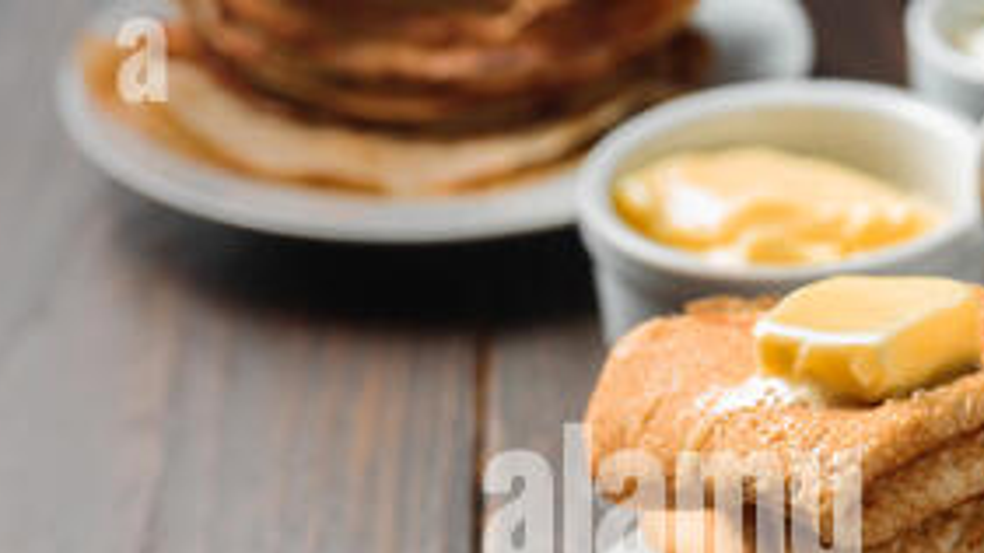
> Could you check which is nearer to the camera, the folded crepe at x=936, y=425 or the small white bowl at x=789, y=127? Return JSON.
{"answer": "folded crepe"}
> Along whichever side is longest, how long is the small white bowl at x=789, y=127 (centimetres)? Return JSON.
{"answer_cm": 9.0}
